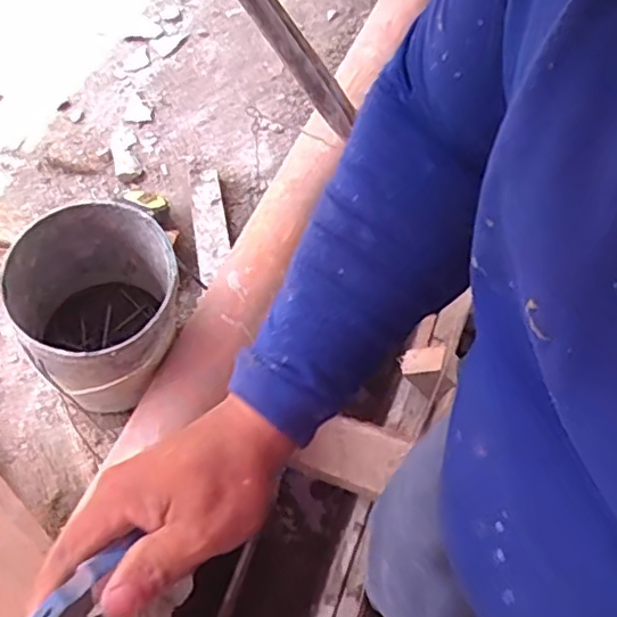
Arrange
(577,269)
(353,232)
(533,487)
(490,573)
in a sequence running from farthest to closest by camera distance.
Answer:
1. (353,232)
2. (490,573)
3. (533,487)
4. (577,269)

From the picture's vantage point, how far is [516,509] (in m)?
0.299

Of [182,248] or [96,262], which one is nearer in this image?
[96,262]

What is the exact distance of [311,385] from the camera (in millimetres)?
381

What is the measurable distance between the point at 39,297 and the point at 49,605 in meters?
0.507

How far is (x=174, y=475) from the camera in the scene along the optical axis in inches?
13.77

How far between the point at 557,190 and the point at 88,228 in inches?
23.20

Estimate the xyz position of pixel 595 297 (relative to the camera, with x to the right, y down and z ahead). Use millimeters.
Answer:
(91, -4, 226)

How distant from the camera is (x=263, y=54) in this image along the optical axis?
1090mm

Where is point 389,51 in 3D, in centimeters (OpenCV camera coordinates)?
(11.8, -38.0, 100.2)

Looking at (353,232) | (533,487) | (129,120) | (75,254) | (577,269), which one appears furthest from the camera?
(129,120)

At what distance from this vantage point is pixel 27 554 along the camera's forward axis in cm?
57.8

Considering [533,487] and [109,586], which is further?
[109,586]

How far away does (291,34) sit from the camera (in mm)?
637

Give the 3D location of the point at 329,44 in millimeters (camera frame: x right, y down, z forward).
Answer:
(33, -438, 1113)

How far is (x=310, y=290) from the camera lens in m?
0.404

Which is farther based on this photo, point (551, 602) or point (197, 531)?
point (197, 531)

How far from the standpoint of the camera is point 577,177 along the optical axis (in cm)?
22.0

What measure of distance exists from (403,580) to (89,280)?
0.486 meters

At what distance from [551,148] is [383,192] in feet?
0.570

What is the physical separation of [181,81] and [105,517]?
855mm

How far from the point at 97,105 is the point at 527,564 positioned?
92.6cm

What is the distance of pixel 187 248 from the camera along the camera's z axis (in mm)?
904
